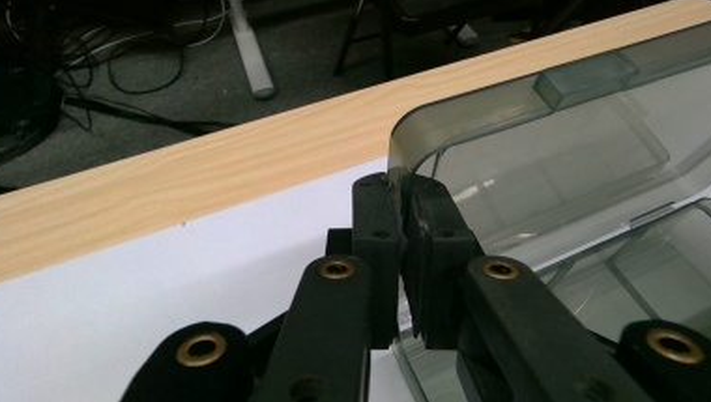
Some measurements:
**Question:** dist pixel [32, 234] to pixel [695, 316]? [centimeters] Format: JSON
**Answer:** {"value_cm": 43.6}

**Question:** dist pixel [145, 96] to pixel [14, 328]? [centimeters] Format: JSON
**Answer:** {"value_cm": 129.3}

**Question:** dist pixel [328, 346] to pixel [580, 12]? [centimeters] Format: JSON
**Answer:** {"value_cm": 141.3}

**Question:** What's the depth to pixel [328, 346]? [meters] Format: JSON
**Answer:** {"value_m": 0.058}

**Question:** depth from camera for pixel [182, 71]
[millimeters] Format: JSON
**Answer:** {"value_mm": 1426}

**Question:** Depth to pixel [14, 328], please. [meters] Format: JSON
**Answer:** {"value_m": 0.237}

